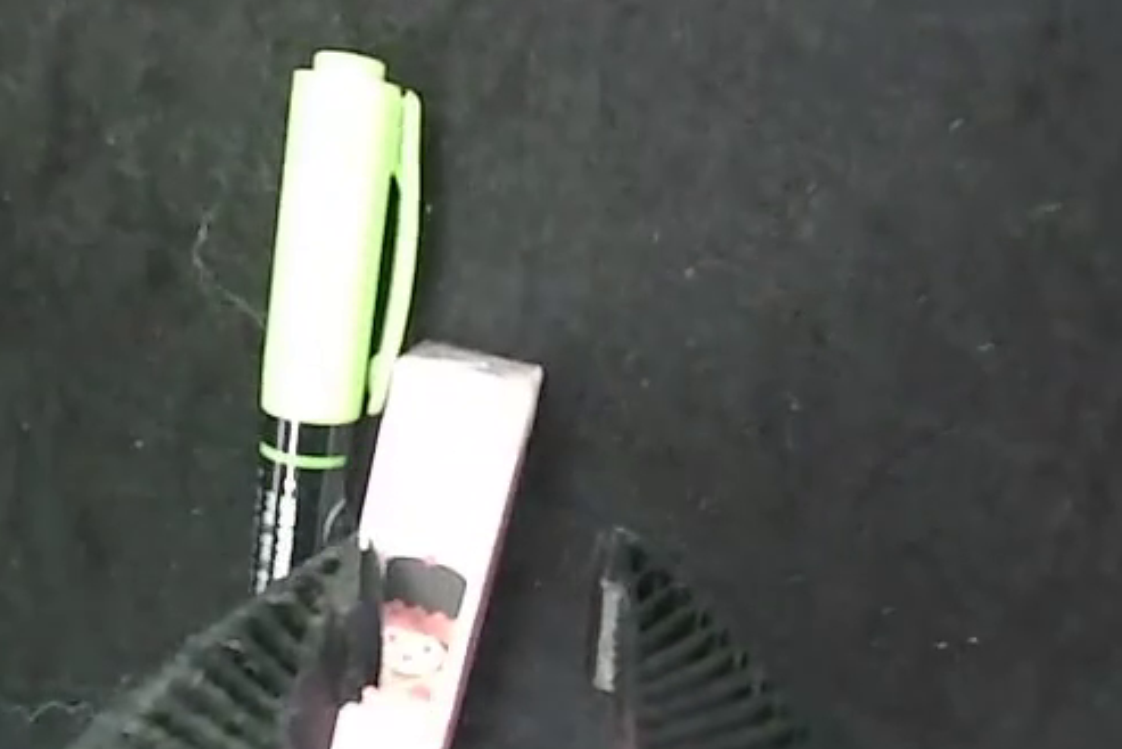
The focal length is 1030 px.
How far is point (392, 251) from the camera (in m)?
0.125
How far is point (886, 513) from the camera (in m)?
0.136
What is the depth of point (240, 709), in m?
0.100
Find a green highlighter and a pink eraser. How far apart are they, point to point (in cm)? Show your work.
Green highlighter: pixel (353, 142), depth ~ 11.6 cm
Pink eraser: pixel (458, 410), depth ~ 12.0 cm
Offset in the image plane ~ 3.2 cm
Depth offset = 12.0 - 11.6 = 0.4 cm
Straight-line distance = sqrt(offset in the image plane**2 + depth offset**2) = sqrt(3.2**2 + 0.4**2) = 3.2 cm
